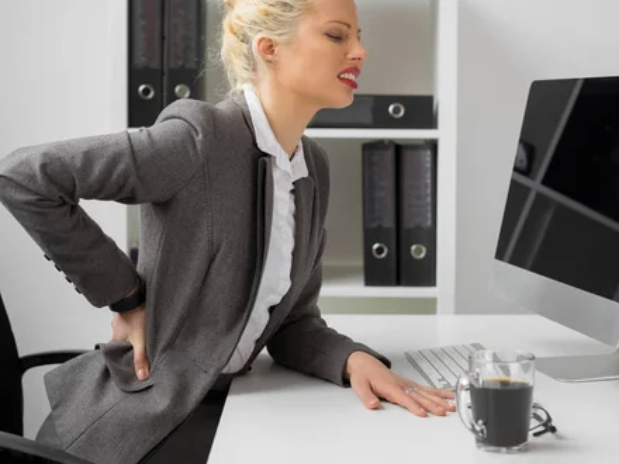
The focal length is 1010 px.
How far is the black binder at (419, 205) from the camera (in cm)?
253.9
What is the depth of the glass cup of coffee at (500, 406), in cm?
113.2
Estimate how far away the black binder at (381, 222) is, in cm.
254.5
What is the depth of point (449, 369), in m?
1.594
